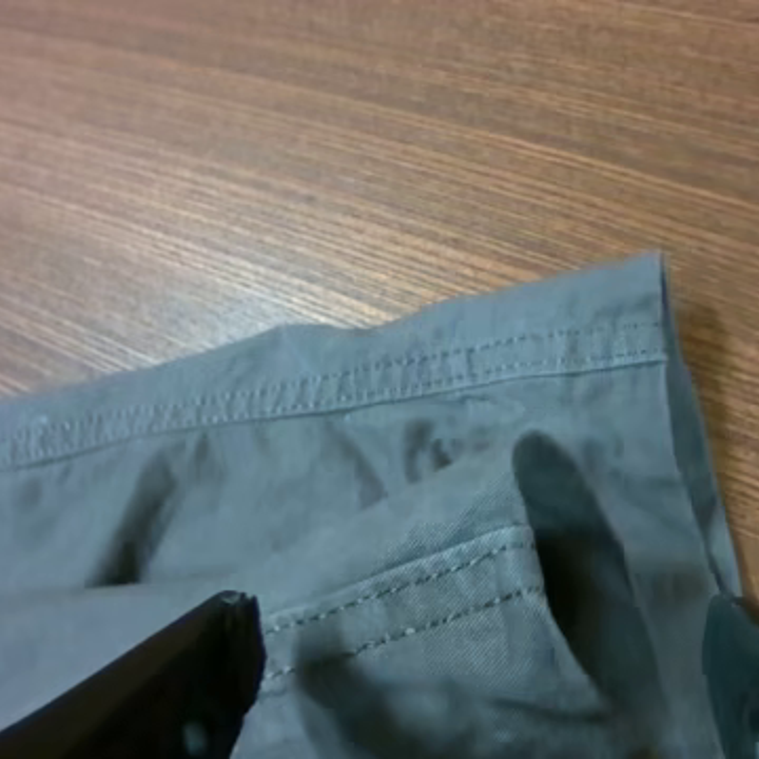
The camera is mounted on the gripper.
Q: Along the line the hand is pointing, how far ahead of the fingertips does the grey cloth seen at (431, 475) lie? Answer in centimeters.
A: 7.4cm
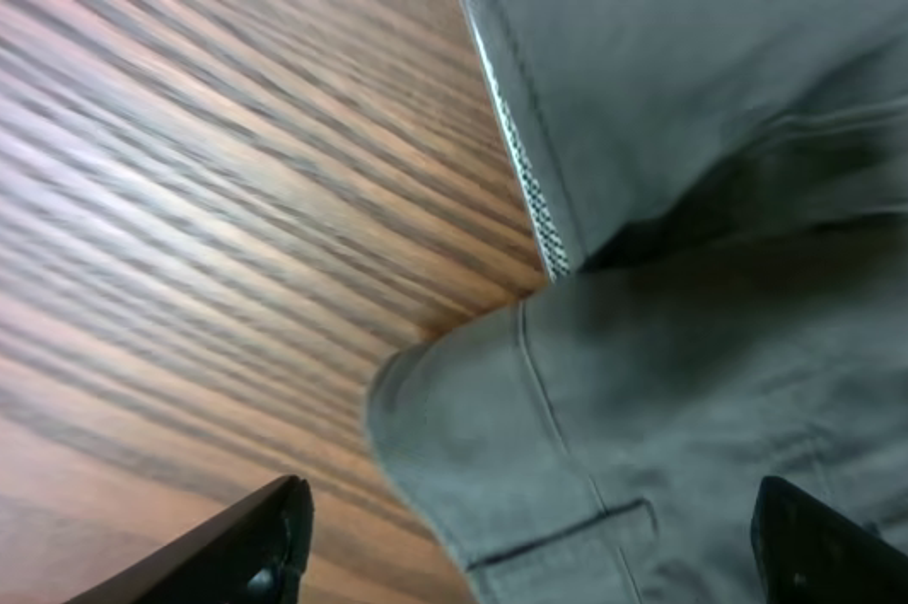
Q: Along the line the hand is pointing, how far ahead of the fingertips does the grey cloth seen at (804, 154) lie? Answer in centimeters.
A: 5.0cm
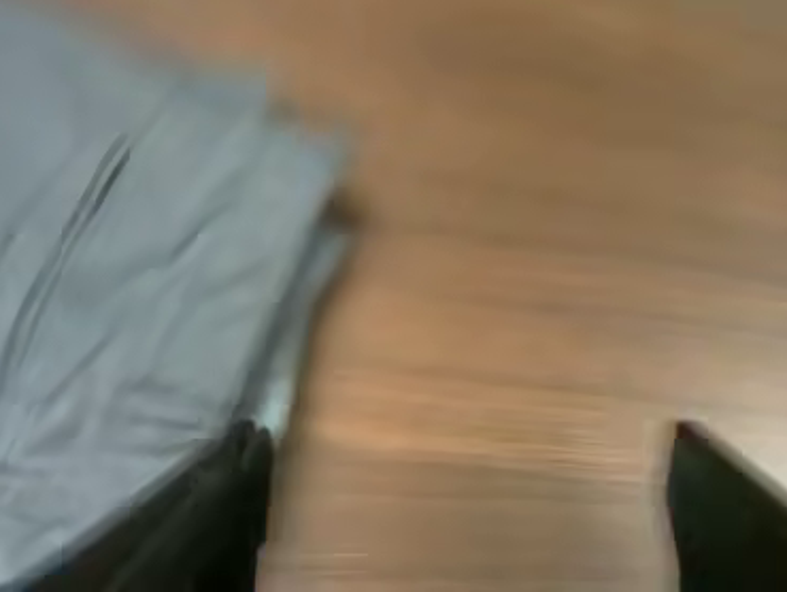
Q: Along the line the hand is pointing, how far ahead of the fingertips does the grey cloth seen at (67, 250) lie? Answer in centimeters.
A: 20.6cm
